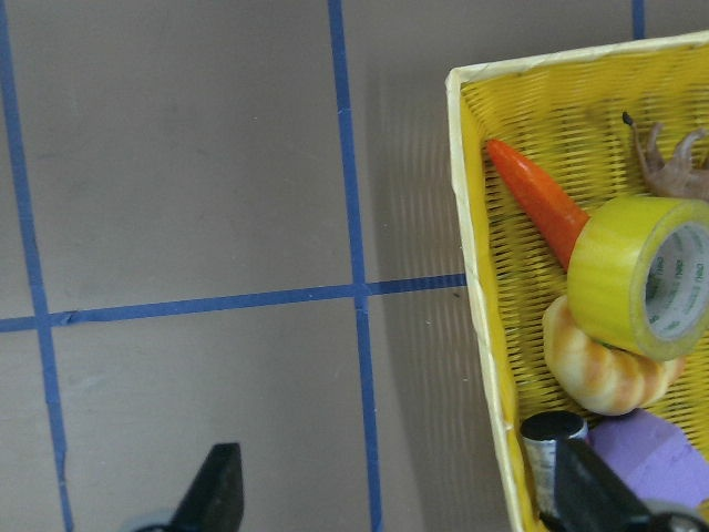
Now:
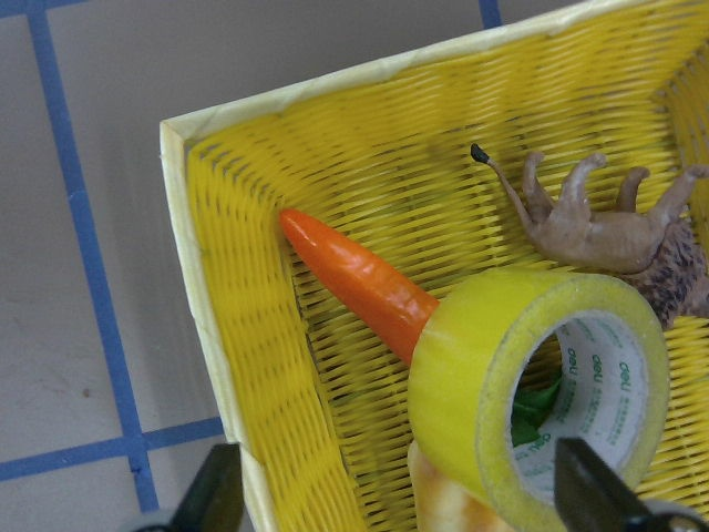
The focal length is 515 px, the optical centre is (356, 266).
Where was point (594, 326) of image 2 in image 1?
[687, 238]
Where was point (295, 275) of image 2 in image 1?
[486, 186]
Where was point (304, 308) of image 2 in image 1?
[488, 210]
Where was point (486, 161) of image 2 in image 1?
[631, 124]
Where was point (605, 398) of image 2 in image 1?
[682, 288]
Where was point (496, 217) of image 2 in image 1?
[623, 164]
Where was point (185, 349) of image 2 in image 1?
[402, 229]
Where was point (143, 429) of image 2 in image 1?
[366, 280]
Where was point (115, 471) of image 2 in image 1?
[344, 307]
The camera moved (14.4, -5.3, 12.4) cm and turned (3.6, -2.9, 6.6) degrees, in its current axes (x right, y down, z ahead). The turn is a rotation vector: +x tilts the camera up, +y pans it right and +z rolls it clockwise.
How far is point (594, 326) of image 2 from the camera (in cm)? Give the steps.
Match in image 1: (687, 238)
Lens distortion: small
Without the rotation = (687, 238) rotated by (-3.6, 2.9, -6.6) degrees = (720, 229)
Disparity in x = 720 - 594 = 126 px
Pixels from centre = 720 - 356 = 364 px
Depth = (focal length * move right - pixels from centre * move ahead) / disparity = (515 * 14.4 - 364 * 12.4) / 126 = (7416 - 4513.6) / 126 = 2902.4 / 126 = 23.0 cm
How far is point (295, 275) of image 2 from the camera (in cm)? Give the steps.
Match in image 1: (486, 186)
Lens distortion: small
Without the rotation = (486, 186) rotated by (-3.6, 2.9, -6.6) degrees = (504, 202)
Disparity in x = 504 - 295 = 209 px
Pixels from centre = 504 - 356 = 148 px
Depth = (focal length * move right - pixels from centre * move ahead) / disparity = (515 * 14.4 - 148 * 12.4) / 209 = (7416 - 1835.2) / 209 = 5580.8 / 209 = 26.7 cm
